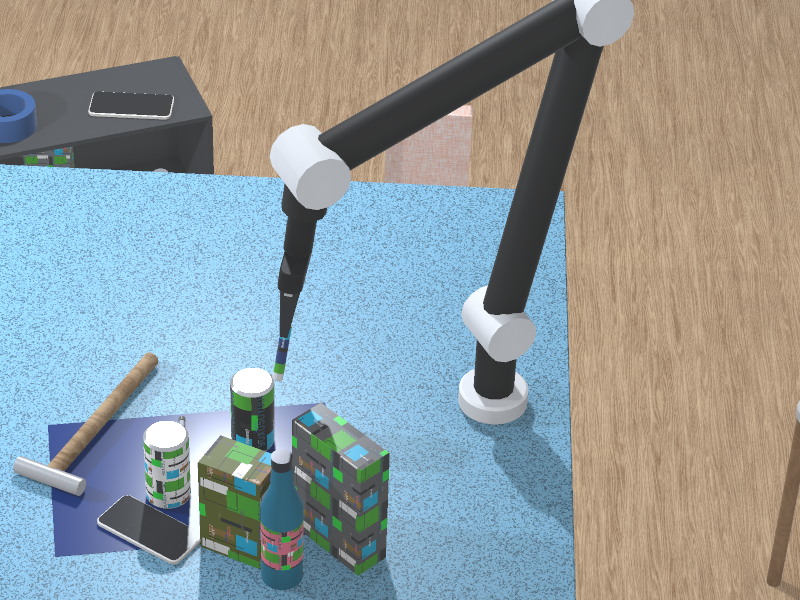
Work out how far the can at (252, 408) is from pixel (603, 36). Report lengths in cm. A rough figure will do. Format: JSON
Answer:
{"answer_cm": 77}
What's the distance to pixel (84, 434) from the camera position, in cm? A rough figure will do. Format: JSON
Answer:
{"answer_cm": 346}
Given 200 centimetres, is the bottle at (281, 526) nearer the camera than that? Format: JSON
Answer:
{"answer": false}
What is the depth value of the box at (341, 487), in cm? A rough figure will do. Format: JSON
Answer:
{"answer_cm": 321}
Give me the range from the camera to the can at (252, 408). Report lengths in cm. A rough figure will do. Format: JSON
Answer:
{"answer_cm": 341}
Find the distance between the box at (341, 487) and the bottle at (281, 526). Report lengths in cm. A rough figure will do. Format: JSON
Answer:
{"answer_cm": 10}
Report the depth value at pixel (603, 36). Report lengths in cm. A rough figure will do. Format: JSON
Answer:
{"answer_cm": 317}
